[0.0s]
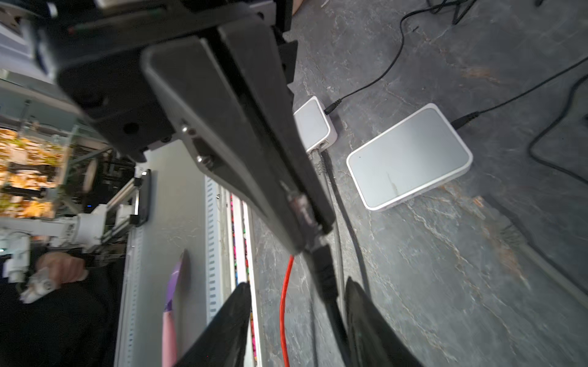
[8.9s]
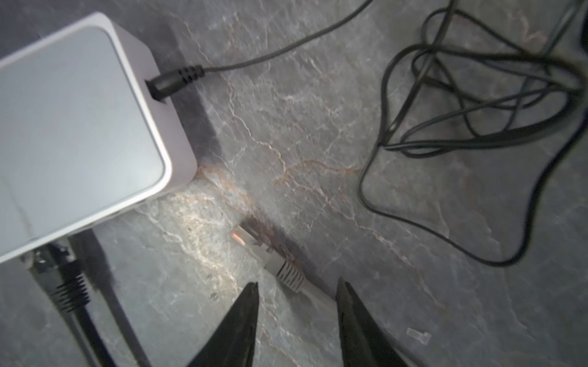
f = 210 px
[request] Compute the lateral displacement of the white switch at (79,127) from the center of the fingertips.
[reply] Left by 8.8 centimeters.
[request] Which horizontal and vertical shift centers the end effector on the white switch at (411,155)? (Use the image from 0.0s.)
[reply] Right by 11.7 centimeters / up by 1.1 centimeters.
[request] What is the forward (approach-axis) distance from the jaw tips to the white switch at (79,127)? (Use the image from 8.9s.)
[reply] 2.3 centimeters.
